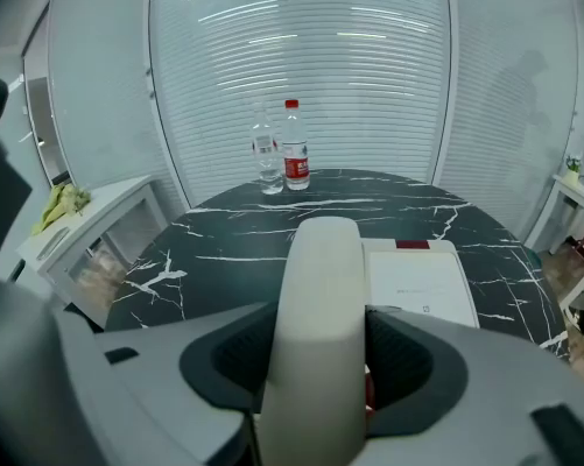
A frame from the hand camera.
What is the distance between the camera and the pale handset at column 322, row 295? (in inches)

4.1 inches

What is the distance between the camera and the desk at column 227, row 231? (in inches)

13.7 inches

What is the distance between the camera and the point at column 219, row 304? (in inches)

8.6 inches

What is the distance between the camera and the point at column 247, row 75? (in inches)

17.7 inches

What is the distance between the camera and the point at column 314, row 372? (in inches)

3.3 inches

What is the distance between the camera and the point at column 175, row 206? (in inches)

31.8 inches

